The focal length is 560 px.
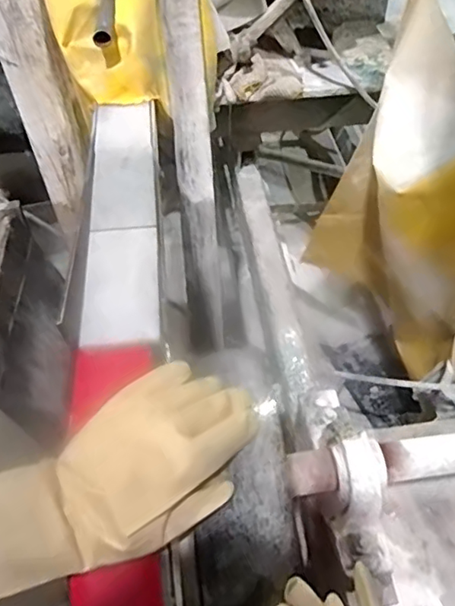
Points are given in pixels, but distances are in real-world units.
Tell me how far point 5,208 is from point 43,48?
0.848ft

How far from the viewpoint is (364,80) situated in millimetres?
928

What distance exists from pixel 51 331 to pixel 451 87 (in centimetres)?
74.6

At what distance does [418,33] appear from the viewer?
824mm

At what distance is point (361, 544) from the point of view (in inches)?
23.73

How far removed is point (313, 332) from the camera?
1.428 m

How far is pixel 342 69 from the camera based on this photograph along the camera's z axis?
94.5 cm

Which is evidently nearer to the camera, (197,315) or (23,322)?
(23,322)

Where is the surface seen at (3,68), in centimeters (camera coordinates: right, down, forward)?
(-32.8, -34.5, 77.4)

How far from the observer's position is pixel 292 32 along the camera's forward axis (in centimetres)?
101.9

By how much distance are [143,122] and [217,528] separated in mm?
506

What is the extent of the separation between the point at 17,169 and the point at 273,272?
0.930m

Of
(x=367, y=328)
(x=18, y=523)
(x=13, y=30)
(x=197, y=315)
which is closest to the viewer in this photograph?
(x=18, y=523)

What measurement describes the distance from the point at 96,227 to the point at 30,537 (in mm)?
337

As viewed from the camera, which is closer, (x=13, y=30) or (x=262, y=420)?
(x=262, y=420)

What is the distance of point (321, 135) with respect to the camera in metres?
1.858

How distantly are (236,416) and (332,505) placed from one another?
0.212 m

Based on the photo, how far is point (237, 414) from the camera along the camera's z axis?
1.628ft

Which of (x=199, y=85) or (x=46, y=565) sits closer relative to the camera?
(x=46, y=565)

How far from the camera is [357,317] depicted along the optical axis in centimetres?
148.7

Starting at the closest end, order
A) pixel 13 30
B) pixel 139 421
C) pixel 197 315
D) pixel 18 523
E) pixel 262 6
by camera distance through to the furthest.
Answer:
pixel 18 523 < pixel 139 421 < pixel 13 30 < pixel 262 6 < pixel 197 315

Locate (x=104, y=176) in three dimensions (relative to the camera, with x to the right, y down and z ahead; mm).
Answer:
(-154, -162, 683)

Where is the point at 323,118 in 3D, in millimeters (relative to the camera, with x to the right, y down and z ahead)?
(197, -379, 1089)
